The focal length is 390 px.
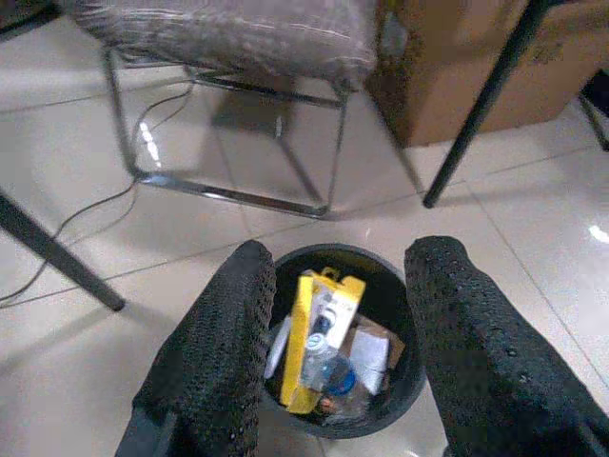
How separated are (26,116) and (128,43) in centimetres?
58.3

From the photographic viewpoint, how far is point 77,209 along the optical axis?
81.5cm

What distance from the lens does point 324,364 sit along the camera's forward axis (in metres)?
0.531

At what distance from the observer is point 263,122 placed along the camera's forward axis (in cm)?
97.0

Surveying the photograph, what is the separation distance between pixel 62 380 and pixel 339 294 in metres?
0.505

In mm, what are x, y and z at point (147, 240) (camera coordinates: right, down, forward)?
(-339, 24, 799)

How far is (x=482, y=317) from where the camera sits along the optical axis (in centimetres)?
6.6

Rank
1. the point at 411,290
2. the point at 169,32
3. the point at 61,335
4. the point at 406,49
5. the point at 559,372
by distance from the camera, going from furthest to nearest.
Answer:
the point at 406,49 → the point at 61,335 → the point at 169,32 → the point at 411,290 → the point at 559,372

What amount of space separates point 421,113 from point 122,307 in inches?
29.36

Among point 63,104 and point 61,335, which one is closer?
point 61,335

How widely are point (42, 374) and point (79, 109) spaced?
24.78 inches

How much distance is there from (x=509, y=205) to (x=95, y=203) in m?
0.944

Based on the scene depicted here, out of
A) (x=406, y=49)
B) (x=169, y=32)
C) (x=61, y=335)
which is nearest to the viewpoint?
(x=169, y=32)

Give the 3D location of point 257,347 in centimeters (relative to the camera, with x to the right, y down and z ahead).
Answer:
(-1.0, 2.2, 7.2)

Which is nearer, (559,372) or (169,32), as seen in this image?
(559,372)

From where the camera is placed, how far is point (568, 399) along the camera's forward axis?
0.182 ft

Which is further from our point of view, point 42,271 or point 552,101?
point 552,101

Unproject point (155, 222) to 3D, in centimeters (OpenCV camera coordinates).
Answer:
(-32.9, -1.4, 82.0)

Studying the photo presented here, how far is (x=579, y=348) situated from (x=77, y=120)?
1225mm

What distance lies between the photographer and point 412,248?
0.099 meters

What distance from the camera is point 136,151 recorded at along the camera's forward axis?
904 mm

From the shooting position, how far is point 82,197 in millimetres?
831

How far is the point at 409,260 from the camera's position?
0.100 meters
